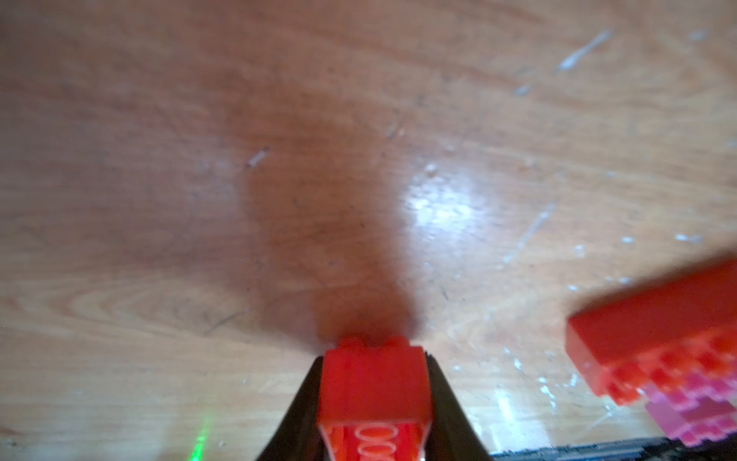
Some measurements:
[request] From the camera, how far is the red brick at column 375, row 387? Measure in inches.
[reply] 2.9 inches
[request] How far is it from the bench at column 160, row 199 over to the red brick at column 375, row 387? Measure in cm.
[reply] 7.0 centimetres
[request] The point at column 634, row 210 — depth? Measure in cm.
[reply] 7.5 centimetres
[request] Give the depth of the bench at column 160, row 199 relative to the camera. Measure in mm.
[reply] 56 millimetres
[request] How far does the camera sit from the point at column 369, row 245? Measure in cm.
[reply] 7.0 centimetres
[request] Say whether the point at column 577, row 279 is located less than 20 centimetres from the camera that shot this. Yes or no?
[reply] yes
